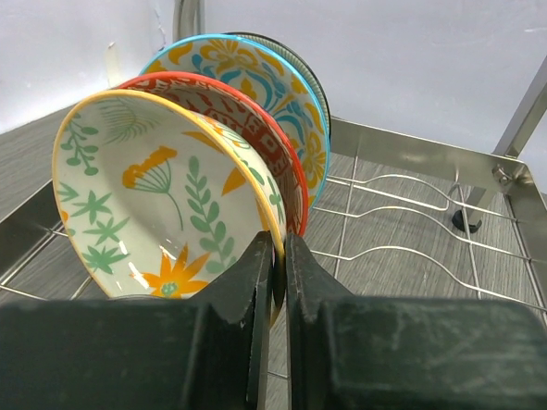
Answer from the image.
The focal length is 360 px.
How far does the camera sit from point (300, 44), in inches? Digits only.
18.9
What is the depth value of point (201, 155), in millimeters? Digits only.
165
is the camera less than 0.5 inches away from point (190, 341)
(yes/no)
no
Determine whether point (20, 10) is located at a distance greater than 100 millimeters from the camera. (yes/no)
yes
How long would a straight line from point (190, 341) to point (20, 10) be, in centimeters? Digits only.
43.8
